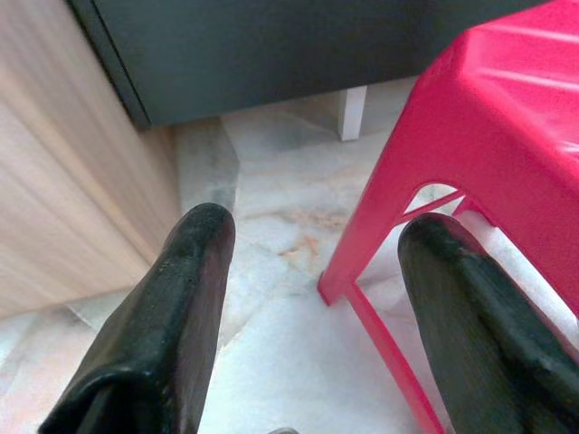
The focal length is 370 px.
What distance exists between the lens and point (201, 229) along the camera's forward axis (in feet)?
0.284

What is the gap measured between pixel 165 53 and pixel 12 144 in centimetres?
20.5

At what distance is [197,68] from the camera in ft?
1.459

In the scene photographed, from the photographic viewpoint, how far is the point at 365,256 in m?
0.408

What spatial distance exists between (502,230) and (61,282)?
1.606 ft

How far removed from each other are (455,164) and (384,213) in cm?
11.7

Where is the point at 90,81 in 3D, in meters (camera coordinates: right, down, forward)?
(-0.212, -0.138, 0.384)

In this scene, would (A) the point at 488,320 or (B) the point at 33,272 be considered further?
(B) the point at 33,272

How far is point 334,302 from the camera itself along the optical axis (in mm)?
565

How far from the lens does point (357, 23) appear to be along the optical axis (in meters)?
0.446

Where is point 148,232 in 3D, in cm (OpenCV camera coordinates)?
(-18.5, 2.5, 47.3)

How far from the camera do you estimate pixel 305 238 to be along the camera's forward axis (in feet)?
2.158

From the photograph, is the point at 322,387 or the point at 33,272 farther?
the point at 322,387

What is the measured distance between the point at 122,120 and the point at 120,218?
13.8 cm

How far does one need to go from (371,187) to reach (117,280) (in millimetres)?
362

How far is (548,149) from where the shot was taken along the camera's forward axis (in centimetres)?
16.8

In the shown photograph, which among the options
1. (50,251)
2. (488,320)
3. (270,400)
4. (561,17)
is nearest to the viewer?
(488,320)

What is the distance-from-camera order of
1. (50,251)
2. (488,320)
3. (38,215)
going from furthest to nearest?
(50,251) → (38,215) → (488,320)

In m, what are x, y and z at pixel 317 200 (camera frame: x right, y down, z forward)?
(0.050, -0.026, 0.708)

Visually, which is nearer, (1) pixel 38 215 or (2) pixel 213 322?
(2) pixel 213 322

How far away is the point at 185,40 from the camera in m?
0.413

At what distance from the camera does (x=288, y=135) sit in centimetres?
81.1

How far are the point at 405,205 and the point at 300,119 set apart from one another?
585 mm
